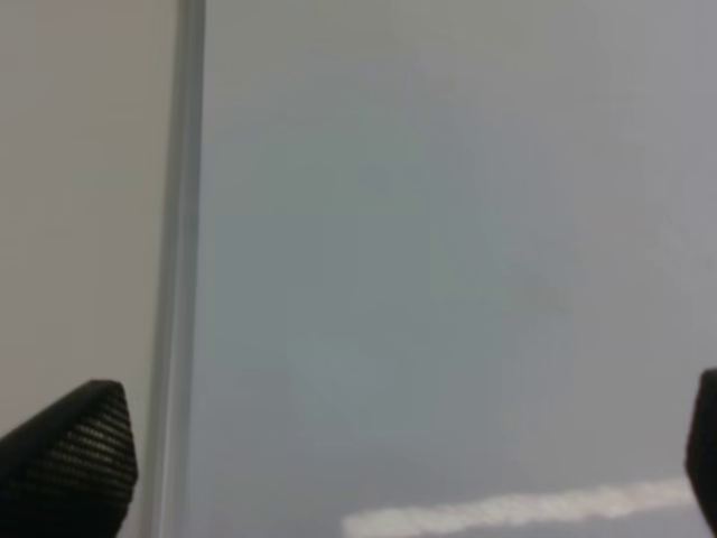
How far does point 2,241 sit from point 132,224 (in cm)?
7.8

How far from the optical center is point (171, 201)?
0.48 m

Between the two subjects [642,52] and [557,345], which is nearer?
[557,345]

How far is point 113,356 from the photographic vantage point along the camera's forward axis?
0.42m

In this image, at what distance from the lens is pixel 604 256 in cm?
47.1

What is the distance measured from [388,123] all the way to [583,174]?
145mm

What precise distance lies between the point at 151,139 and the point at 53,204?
86 millimetres

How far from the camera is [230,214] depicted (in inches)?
18.45

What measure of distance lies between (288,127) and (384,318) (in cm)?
16.3

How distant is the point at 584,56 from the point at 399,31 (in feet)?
0.47

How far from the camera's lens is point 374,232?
18.43 inches

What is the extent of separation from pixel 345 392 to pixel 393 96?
227 millimetres

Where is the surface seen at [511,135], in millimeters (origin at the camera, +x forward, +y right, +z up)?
(499, 107, 101)

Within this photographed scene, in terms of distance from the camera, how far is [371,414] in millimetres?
417

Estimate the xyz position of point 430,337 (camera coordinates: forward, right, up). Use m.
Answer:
(0.440, 0.043, -0.042)

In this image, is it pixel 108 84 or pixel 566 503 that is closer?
pixel 566 503

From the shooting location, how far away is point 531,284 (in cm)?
46.1

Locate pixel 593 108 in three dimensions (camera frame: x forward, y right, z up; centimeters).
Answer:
(51.1, 17.0, 12.3)

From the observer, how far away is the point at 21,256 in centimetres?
42.8

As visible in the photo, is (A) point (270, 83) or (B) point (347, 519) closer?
(B) point (347, 519)

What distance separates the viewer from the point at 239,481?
394mm
